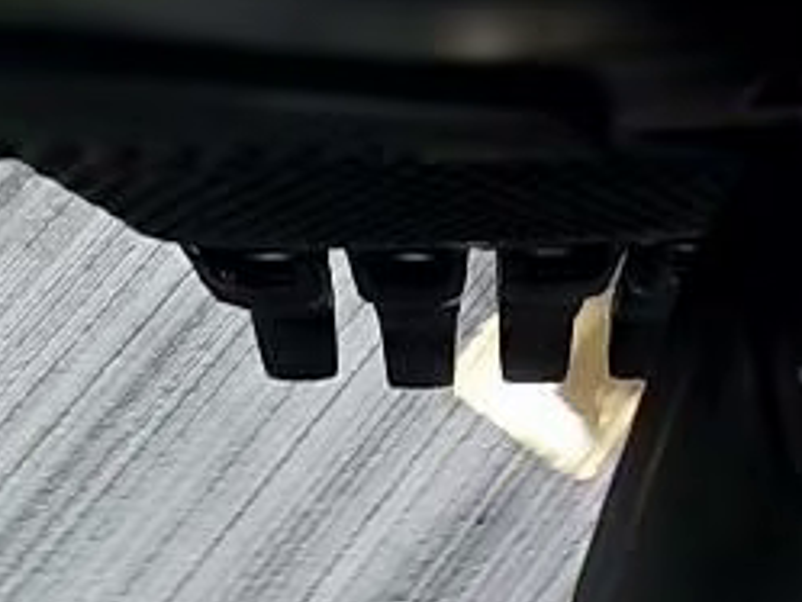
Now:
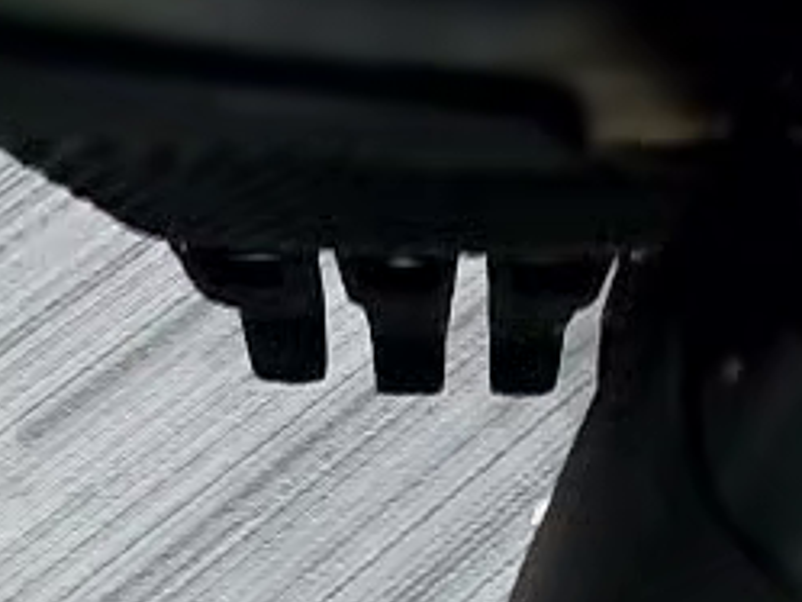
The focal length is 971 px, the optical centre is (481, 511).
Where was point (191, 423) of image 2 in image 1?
[33, 330]
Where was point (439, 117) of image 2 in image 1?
on the gripper
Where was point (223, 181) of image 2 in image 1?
on the gripper
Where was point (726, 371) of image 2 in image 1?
on the gripper
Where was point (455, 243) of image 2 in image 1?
on the gripper
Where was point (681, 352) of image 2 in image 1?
on the gripper
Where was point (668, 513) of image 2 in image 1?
on the gripper
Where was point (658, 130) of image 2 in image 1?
on the gripper
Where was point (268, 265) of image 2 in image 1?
on the gripper
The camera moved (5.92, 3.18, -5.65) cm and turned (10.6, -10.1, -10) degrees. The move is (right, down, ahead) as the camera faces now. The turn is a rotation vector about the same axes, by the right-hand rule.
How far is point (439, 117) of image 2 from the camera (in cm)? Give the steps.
Match in image 1: it moves with the camera, so can't triangulate
Depth ≈ 5.9 cm
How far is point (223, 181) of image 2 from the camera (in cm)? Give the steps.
Match in image 1: it moves with the camera, so can't triangulate
Depth ≈ 7.0 cm
